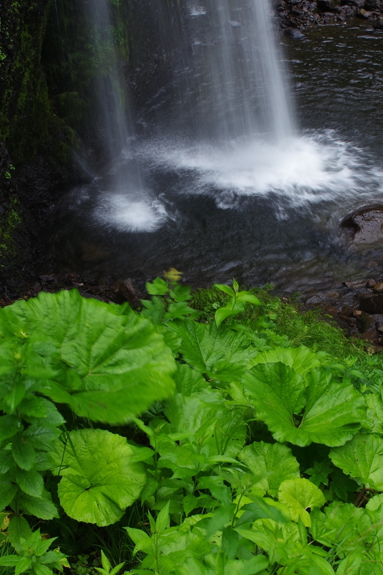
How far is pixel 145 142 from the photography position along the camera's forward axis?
10.0 m

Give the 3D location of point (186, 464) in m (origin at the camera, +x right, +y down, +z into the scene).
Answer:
(-0.02, 0.61, 1.87)

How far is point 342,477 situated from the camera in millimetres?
2185

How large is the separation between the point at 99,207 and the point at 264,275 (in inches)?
105

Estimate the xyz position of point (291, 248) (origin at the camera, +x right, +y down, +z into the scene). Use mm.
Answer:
(1272, -464, 7128)

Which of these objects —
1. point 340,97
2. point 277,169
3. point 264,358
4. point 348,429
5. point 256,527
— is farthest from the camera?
point 340,97

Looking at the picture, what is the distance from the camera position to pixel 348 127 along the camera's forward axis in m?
9.77

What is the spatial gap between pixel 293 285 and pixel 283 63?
7.07 metres

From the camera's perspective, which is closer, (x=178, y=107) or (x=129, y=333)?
(x=129, y=333)

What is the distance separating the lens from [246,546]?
4.75ft

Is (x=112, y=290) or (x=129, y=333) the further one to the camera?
(x=112, y=290)

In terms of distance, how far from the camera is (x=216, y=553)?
1246mm

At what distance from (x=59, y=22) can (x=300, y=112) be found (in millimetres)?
4263

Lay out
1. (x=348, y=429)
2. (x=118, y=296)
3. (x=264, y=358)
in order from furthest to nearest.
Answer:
(x=118, y=296) > (x=264, y=358) > (x=348, y=429)

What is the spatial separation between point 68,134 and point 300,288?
414 centimetres

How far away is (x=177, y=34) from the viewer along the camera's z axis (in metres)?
12.5

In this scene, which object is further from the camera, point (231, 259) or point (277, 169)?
point (277, 169)

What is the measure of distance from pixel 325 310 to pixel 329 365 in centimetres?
242

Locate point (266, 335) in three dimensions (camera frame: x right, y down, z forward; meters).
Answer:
(0.58, 0.38, 4.30)

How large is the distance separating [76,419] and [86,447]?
0.17 metres

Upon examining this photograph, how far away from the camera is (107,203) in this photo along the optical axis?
8158 millimetres

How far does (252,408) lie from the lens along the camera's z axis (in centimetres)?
232

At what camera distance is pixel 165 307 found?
3364 mm
